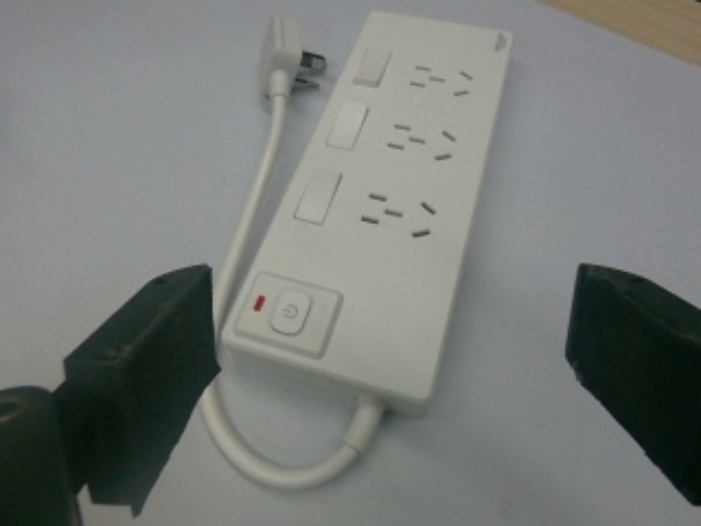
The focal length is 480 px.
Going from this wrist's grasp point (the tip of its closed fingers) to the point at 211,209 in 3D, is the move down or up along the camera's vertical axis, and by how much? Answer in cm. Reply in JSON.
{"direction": "up", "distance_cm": 3.4}

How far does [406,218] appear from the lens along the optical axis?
0.211 metres

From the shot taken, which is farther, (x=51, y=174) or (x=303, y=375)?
(x=51, y=174)

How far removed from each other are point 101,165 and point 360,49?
158mm

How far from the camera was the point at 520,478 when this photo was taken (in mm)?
182

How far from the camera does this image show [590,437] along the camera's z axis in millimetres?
188

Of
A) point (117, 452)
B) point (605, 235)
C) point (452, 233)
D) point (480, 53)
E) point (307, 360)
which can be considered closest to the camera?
point (117, 452)

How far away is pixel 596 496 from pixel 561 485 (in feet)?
0.042

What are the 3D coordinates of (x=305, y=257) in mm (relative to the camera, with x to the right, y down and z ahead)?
(-19, -2, 203)

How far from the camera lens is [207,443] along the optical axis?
0.634 ft

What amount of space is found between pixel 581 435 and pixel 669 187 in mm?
138

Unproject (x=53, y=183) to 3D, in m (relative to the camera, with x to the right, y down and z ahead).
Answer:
(-0.164, -0.044, 0.261)

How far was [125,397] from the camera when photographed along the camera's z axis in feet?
0.212

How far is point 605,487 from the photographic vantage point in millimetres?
179

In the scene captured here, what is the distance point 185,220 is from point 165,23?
6.51 inches

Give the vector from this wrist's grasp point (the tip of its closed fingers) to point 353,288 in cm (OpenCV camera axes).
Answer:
(-0.7, 0.4, 8.3)

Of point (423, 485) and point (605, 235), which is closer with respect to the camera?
point (423, 485)

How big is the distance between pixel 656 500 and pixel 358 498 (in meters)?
0.111

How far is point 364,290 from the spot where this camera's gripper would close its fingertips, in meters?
0.083

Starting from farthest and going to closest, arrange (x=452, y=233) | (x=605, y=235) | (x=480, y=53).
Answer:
1. (x=480, y=53)
2. (x=605, y=235)
3. (x=452, y=233)

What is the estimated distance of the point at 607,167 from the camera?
0.249 meters

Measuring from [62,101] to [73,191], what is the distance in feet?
0.245

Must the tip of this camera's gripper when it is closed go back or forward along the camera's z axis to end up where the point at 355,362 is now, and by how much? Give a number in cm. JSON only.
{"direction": "forward", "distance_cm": 6.8}

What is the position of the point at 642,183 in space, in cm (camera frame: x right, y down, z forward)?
(15.0, -4.1, 24.3)

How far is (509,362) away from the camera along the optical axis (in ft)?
0.666

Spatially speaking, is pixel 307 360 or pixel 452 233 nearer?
pixel 307 360

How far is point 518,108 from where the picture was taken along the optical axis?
0.887 ft
